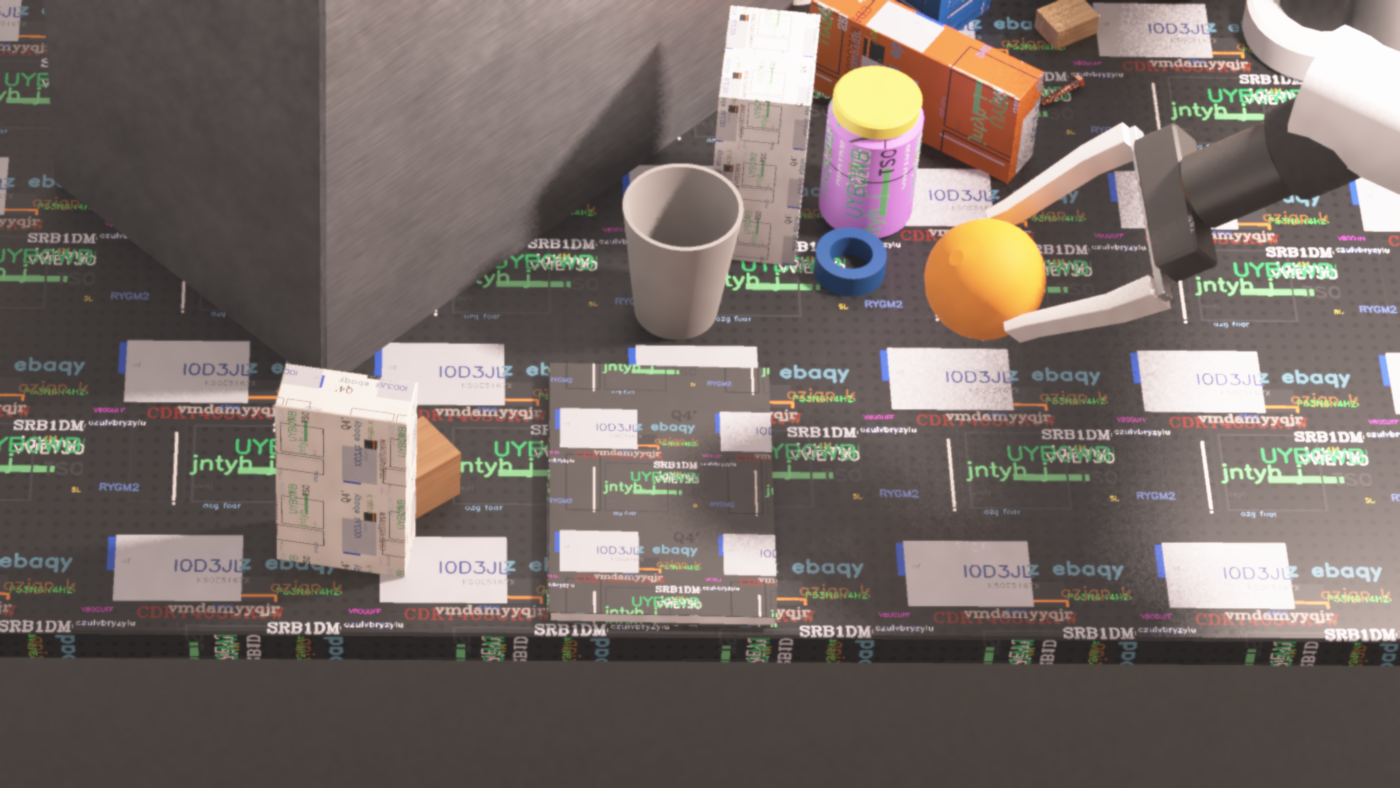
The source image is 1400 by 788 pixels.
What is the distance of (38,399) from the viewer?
351.7 centimetres

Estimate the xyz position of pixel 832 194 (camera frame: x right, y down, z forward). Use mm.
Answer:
(97, -147, 3643)

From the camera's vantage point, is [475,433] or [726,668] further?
[726,668]

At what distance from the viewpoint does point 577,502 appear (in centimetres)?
346.4

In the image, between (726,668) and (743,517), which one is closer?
(743,517)

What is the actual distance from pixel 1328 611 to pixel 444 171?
691mm

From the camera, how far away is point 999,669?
436.3 centimetres

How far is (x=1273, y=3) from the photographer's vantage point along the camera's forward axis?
12.495 ft

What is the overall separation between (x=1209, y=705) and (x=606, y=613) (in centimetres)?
108.6

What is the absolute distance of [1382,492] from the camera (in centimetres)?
352.6

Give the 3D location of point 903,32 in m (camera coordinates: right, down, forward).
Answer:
(0.151, -0.269, 3.687)

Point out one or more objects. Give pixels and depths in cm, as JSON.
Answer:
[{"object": "box", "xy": [766, 125], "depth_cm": 353.8}, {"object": "cup", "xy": [680, 246], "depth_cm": 360.4}]

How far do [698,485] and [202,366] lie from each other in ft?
1.216

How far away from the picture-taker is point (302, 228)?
3.435 meters

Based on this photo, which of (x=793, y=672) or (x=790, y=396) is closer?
(x=790, y=396)

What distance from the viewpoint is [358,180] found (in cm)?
341.3

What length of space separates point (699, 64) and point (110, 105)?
1.470ft

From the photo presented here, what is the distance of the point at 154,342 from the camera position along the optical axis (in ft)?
11.677
